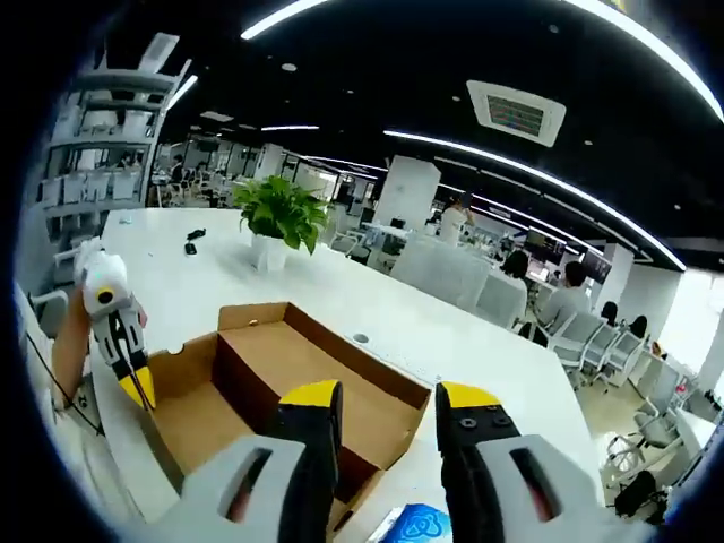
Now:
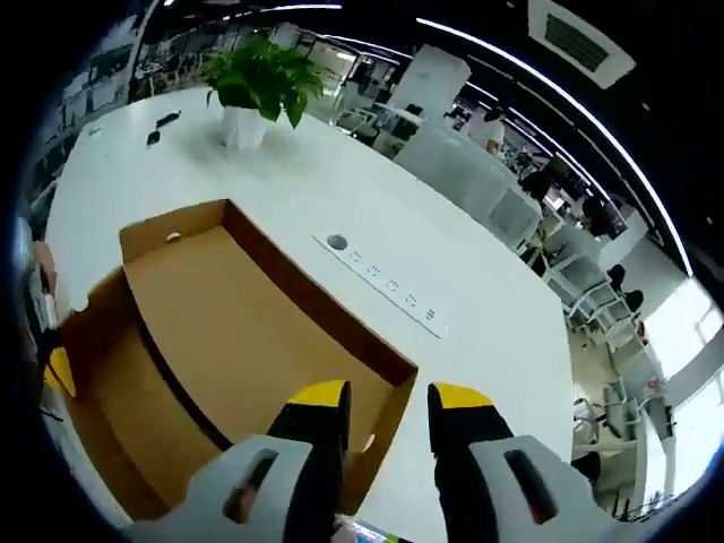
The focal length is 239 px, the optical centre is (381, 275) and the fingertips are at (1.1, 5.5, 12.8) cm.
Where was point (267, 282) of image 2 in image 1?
[324, 354]
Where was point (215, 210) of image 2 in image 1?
[280, 309]
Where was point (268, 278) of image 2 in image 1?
[325, 352]
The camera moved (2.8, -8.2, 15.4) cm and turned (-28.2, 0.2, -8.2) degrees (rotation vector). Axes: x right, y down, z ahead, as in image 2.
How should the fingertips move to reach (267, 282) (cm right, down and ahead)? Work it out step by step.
In image 1: (324, 354)
Lens distortion: too large to triangulate
Depth ~ 23.8 cm
Right of the camera ~ -12.4 cm
Down from the camera ~ 0.7 cm
From the fingertips = (right, down, depth) - fingertips = (-12.4, 0.7, 23.8) - (1.1, 5.5, 12.8) = (-13.5, -4.8, 11.0) cm
Between the fingers? no
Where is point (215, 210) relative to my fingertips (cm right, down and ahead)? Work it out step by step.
In image 1: (280, 309)
Lens distortion: too large to triangulate
Depth ~ 22.8 cm
Right of the camera ~ -20.0 cm
Down from the camera ~ -7.8 cm
From the fingertips = (right, down, depth) - fingertips = (-20.0, -7.8, 22.8) - (1.1, 5.5, 12.8) = (-21.1, -13.3, 10.0) cm
Between the fingers? no
